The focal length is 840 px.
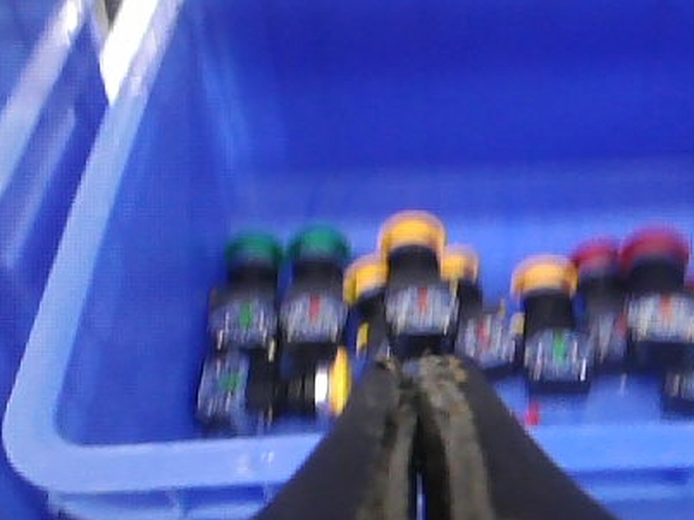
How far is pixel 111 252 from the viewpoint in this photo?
34.1 cm

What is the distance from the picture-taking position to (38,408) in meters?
0.28

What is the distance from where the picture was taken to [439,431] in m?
0.10

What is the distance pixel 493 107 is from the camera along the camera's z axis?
535 millimetres

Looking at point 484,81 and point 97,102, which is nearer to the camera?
point 97,102

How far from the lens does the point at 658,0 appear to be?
0.47 metres

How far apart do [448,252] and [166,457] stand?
0.26 metres

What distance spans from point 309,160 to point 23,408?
0.32 metres

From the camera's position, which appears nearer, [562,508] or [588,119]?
[562,508]

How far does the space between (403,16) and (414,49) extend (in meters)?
0.02

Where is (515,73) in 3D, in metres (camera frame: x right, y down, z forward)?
(0.105, -0.116, 0.515)

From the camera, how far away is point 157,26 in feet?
1.44

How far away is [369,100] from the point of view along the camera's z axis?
533 millimetres

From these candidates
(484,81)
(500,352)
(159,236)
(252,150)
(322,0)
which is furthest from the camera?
(252,150)

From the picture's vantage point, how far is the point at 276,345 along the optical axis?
1.517 ft

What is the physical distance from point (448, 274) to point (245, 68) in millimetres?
178

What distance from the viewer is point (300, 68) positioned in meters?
0.52

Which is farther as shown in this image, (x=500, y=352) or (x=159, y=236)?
(x=500, y=352)

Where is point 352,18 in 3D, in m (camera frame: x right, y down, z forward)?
(0.003, -0.142, 0.490)

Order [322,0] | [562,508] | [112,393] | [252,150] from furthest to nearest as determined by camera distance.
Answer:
1. [252,150]
2. [322,0]
3. [112,393]
4. [562,508]

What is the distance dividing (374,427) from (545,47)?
0.44 metres

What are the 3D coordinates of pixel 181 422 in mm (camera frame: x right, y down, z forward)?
(-79, 79, 423)

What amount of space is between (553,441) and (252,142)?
0.35 m
